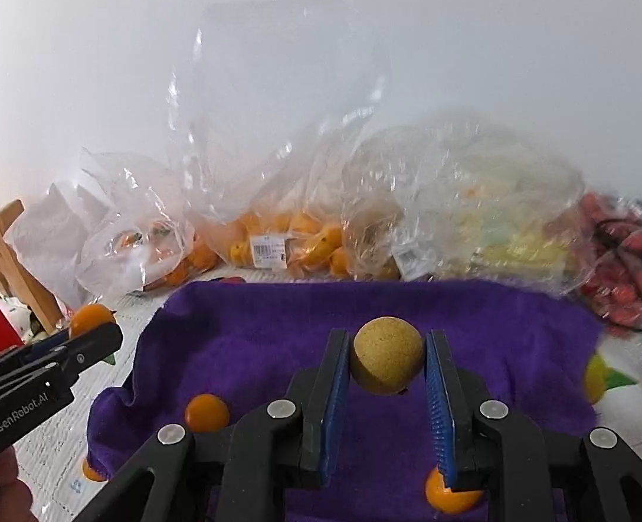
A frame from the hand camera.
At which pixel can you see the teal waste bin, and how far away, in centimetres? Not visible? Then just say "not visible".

not visible

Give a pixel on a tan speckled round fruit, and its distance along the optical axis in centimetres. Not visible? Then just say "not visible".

[387, 362], 11 centimeters

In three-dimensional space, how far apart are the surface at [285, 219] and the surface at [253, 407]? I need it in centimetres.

~19 centimeters.

